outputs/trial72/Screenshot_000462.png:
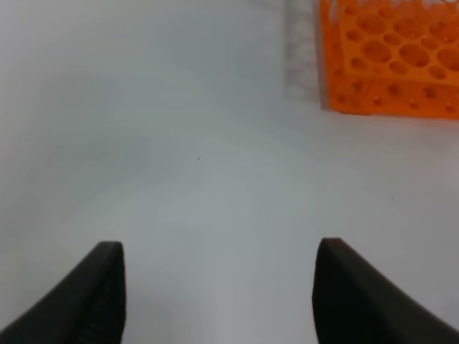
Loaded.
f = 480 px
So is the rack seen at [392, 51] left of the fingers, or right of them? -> To bring the tool in line with the rack seen at [392, 51], nudge it right.
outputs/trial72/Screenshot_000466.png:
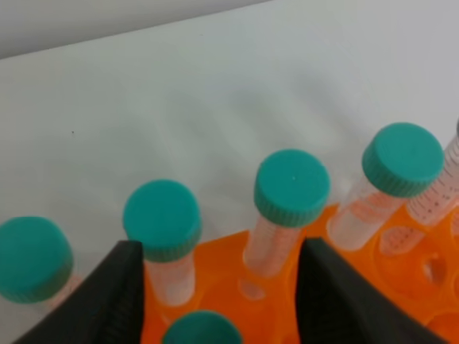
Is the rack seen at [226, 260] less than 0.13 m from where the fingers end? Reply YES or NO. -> YES
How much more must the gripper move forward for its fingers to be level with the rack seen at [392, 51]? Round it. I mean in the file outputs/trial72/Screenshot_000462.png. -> The rack seen at [392, 51] lies ahead of the gripper tips, along the gripper axis, by 0.34 m.
